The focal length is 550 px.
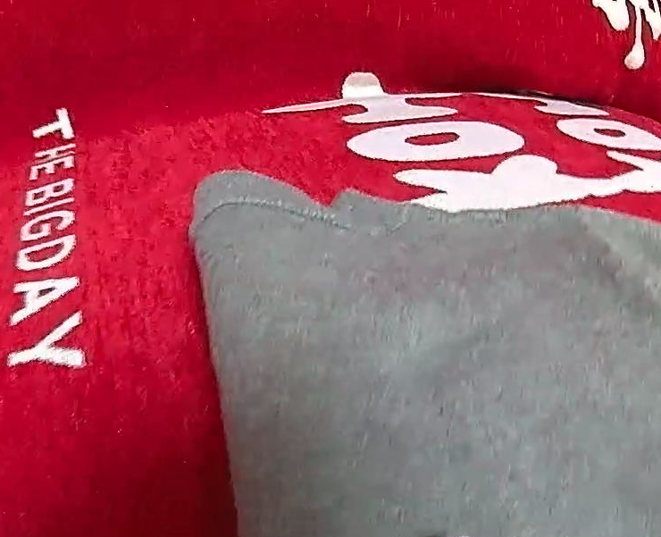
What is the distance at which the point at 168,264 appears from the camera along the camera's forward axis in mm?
247

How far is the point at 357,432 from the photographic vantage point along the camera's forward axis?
0.426ft

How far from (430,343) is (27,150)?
0.379 meters

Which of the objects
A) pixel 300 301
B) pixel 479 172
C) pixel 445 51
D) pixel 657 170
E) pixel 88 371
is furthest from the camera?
pixel 445 51

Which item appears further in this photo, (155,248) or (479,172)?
(479,172)

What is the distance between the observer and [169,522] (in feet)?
0.484

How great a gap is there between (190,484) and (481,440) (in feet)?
0.297

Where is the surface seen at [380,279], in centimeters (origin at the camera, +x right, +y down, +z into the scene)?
(1.7, 0.3, 18.1)

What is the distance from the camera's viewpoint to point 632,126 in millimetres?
477

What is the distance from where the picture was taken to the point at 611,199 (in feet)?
1.057

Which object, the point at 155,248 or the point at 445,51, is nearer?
the point at 155,248

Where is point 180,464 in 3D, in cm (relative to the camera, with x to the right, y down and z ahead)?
(-4.7, 6.2, 16.3)

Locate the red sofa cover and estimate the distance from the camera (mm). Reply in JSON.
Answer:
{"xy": [26, 47], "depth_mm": 343}

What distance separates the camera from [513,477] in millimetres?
121

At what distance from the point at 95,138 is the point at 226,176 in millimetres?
234

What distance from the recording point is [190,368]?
0.195m

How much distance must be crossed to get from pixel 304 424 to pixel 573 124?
1.370 ft

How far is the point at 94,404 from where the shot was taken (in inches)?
7.09
